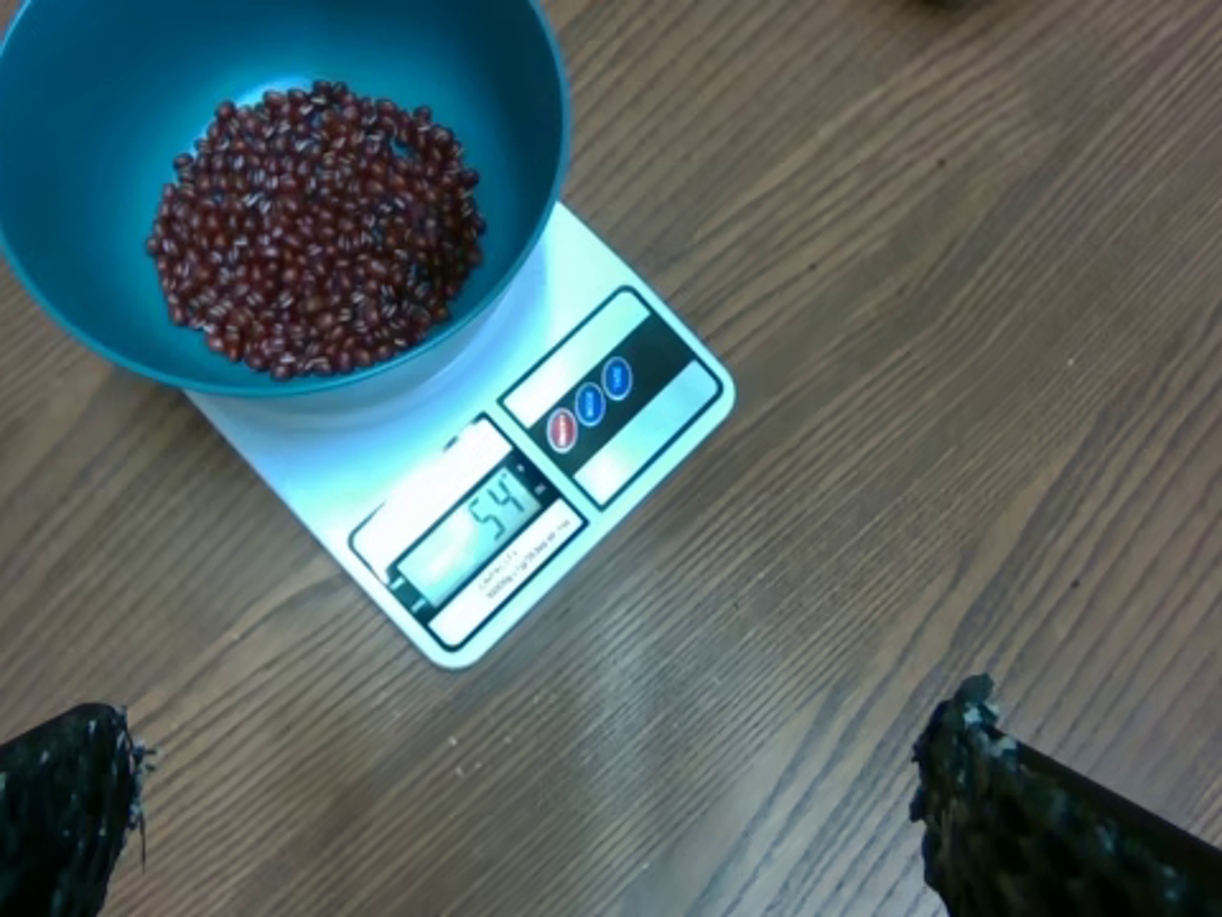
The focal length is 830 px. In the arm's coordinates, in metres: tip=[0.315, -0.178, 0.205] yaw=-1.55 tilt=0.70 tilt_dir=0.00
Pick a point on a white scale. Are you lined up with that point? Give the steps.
White scale: pixel (464, 469)
Where the gripper would land if lowered vertically: (521, 694)
Gap right in the picture: about -0.021 m
Gap up in the picture: about 0.078 m
Picture right, in the arm's axes = (cos(yaw), sin(yaw)) = (cos(-1.55), sin(-1.55)) = (0.021, -1.000)
Picture up, in the arm's axes = (-sin(yaw), cos(yaw)) = (1.000, 0.021)
Move = gap right * picture right + gap up * picture up = -0.021 * (0.021, -1.000) + 0.078 * (1.000, 0.021) = (0.078, 0.023) m
Goal = tip + move = (0.315, -0.178) + (0.078, 0.023) = (0.393, -0.155) m
Length of the move = sqrt(0.078^2 + 0.023^2) = 0.081 m
Lined up (within 0.02 m)? 0.081 >= 0.02, so no
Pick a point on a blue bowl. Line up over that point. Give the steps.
Blue bowl: pixel (113, 77)
Where the gripper would land if lowered vertically: (521, 694)
Gap right in the picture: about -0.137 m
Gap up in the picture: about 0.195 m
Picture right, in the arm's axes = (cos(yaw), sin(yaw)) = (cos(-1.55), sin(-1.55)) = (0.021, -1.000)
Picture up, in the arm's axes = (-sin(yaw), cos(yaw)) = (1.000, 0.021)
Move = gap right * picture right + gap up * picture up = -0.137 * (0.021, -1.000) + 0.195 * (1.000, 0.021) = (0.192, 0.141) m
Goal = tip + move = (0.315, -0.178) + (0.192, 0.141) = (0.507, -0.037) m
Length of the move = sqrt(0.192^2 + 0.141^2) = 0.238 m
Lined up to begin with (within 0.02 m)? 0.238 >= 0.02, so no
